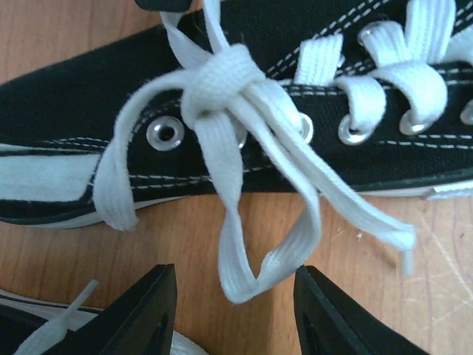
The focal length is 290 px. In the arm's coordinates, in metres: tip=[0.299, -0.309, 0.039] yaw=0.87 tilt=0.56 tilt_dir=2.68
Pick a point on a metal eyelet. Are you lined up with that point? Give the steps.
Metal eyelet: at (165, 133)
Going straight down, the gripper lands at: (236, 282)
Gap right in the picture: about -0.015 m
Gap up in the picture: about 0.045 m
Picture right, in the arm's axes = (cos(yaw), sin(yaw)) = (cos(0.87), sin(0.87)) = (0.645, 0.764)
Picture up, in the arm's axes = (-sin(yaw), cos(yaw)) = (-0.764, 0.645)
Move = gap right * picture right + gap up * picture up = -0.015 * (0.645, 0.764) + 0.045 * (-0.764, 0.645) = (-0.044, 0.018) m
Target = tip + move = (0.299, -0.309) + (-0.044, 0.018) = (0.255, -0.291) m
Distance to move = sqrt((-0.044)^2 + 0.018^2) = 0.048 m
Lined up (within 0.02 m)? 0.048 >= 0.02, so no
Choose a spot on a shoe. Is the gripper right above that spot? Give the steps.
Shoe: at (345, 111)
Going straight down, the gripper lands at: (236, 282)
Gap right in the picture: about 0.032 m
Gap up in the picture: about 0.049 m
Picture right, in the arm's axes = (cos(yaw), sin(yaw)) = (cos(0.87), sin(0.87)) = (0.645, 0.764)
Picture up, in the arm's axes = (-sin(yaw), cos(yaw)) = (-0.764, 0.645)
Move = gap right * picture right + gap up * picture up = 0.032 * (0.645, 0.764) + 0.049 * (-0.764, 0.645) = (-0.017, 0.056) m
Target = tip + move = (0.299, -0.309) + (-0.017, 0.056) = (0.282, -0.253) m
Distance to move = sqrt((-0.017)^2 + 0.056^2) = 0.059 m
Lined up (within 0.02 m)? 0.059 >= 0.02, so no
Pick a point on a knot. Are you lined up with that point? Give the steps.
Knot: at (220, 79)
Going straight down, the gripper lands at: (236, 282)
Gap right in the picture: about 0.004 m
Gap up in the picture: about 0.051 m
Picture right, in the arm's axes = (cos(yaw), sin(yaw)) = (cos(0.87), sin(0.87)) = (0.645, 0.764)
Picture up, in the arm's axes = (-sin(yaw), cos(yaw)) = (-0.764, 0.645)
Move = gap right * picture right + gap up * picture up = 0.004 * (0.645, 0.764) + 0.051 * (-0.764, 0.645) = (-0.036, 0.036) m
Target = tip + move = (0.299, -0.309) + (-0.036, 0.036) = (0.263, -0.273) m
Distance to move = sqrt((-0.036)^2 + 0.036^2) = 0.051 m
Lined up (within 0.02 m)? 0.051 >= 0.02, so no
